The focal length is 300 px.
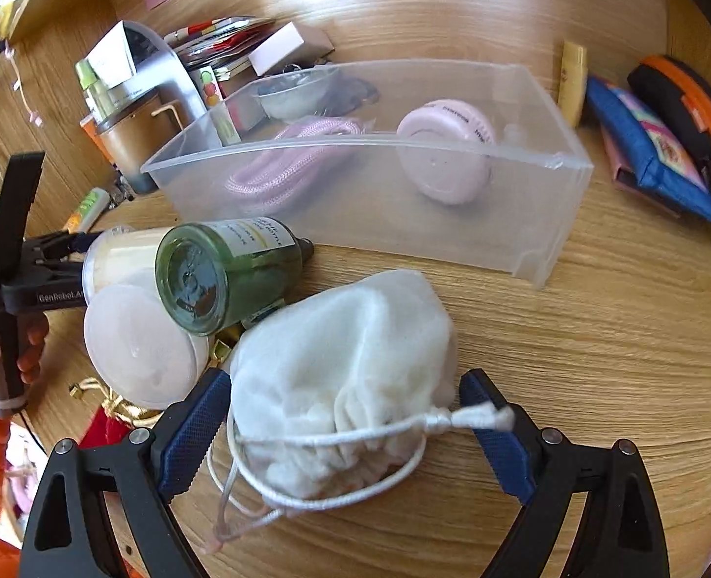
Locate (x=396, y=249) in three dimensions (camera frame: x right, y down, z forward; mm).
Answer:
(21, -20, 153)

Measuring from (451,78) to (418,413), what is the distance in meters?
0.221

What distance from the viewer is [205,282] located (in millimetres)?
87

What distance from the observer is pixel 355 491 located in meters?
0.062

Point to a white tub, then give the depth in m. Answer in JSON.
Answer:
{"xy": [139, 347], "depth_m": 0.099}

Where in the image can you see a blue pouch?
(653, 152)

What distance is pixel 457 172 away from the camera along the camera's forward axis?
0.100m

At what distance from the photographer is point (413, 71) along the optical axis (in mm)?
180

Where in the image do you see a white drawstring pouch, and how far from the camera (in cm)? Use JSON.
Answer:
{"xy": [349, 353], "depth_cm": 7.1}

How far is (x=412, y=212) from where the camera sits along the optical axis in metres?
0.127

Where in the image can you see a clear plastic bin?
[372, 200]

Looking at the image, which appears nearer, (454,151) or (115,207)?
(454,151)

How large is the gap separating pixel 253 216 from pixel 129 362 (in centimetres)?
10.5

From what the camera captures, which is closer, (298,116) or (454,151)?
(454,151)

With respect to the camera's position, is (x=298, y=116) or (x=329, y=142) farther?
(x=298, y=116)

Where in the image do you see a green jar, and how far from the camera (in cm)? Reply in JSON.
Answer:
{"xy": [221, 280], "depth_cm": 8.5}

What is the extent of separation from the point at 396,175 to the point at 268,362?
0.082m

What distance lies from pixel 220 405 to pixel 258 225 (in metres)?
0.066

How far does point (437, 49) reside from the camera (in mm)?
234

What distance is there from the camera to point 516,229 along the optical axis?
0.112m

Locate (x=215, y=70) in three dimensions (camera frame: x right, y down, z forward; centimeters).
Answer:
(-13.9, -22.2, 22.3)

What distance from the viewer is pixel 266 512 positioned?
0.298ft
